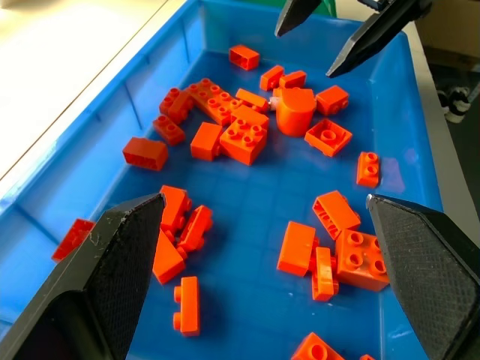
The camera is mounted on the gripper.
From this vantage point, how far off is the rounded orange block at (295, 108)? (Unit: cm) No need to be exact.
About 25 centimetres
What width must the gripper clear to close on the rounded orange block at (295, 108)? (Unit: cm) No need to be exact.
About 3 centimetres
